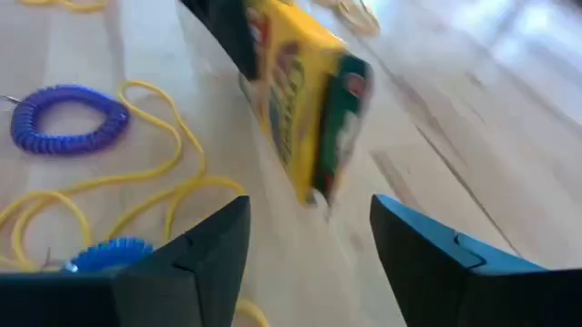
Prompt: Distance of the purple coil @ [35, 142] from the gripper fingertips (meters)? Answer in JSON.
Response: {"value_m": 0.146}

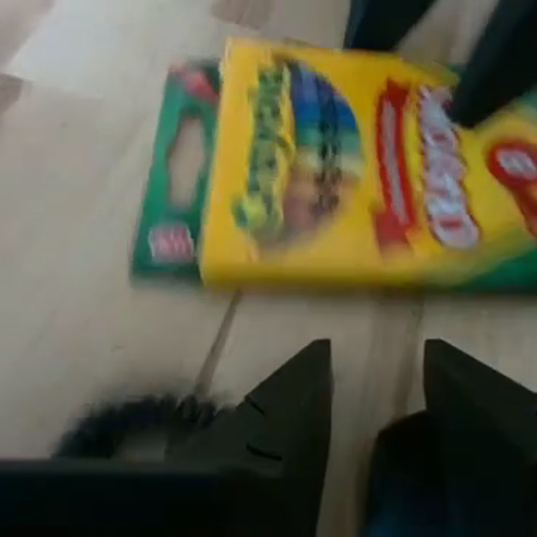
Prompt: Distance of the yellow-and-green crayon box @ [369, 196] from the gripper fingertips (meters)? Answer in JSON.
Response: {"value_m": 0.037}

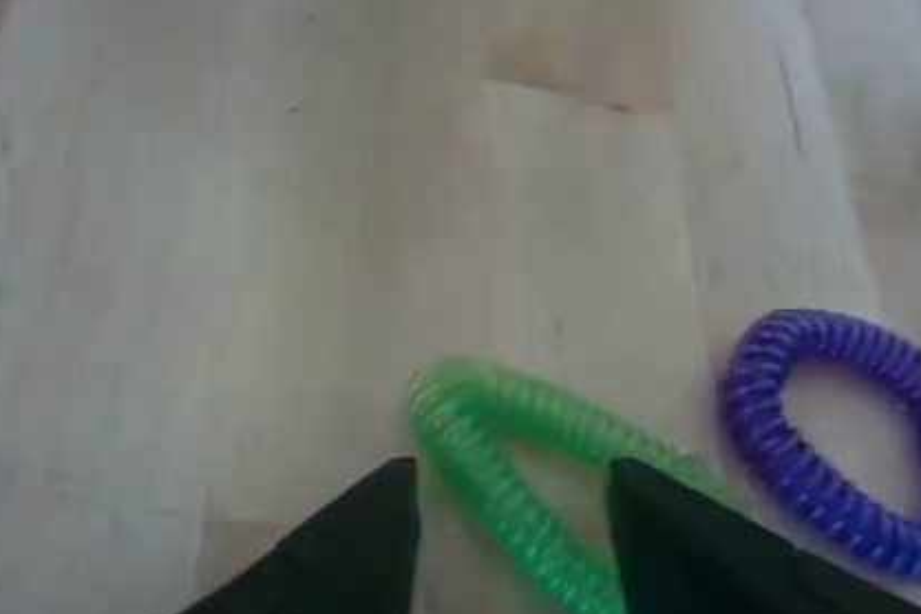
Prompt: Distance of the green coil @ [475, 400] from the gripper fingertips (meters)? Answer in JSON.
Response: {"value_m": 0.015}

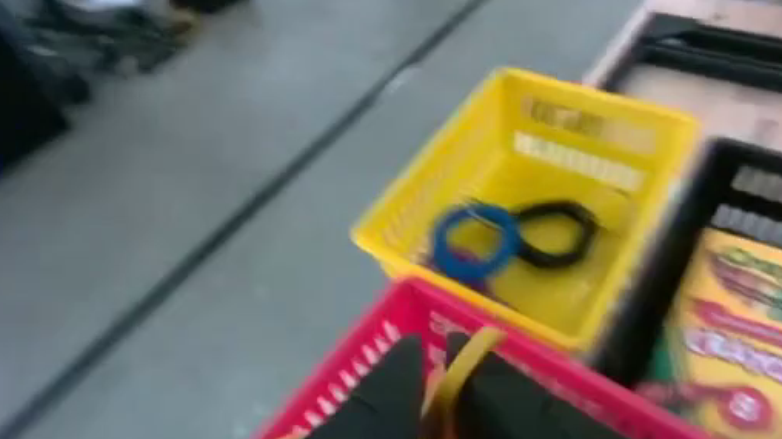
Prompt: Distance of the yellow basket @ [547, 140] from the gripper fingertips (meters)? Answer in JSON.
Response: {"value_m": 0.224}

